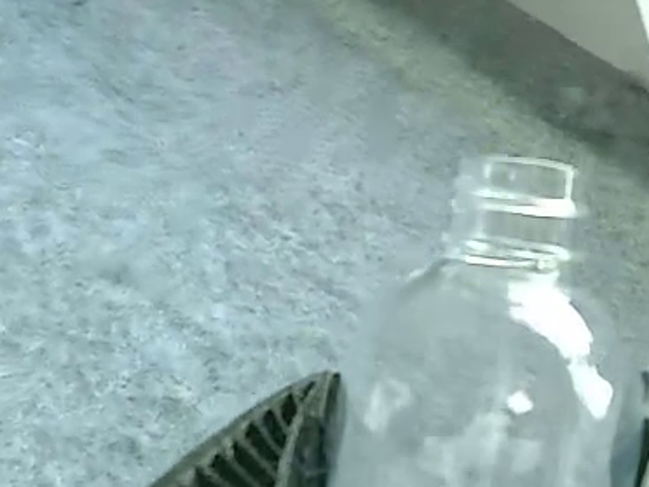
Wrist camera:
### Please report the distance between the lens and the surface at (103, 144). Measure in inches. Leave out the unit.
13.3

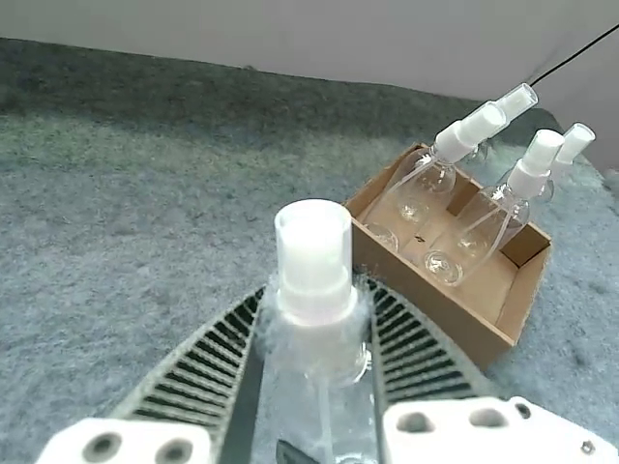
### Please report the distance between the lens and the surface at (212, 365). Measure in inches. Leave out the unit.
3.8

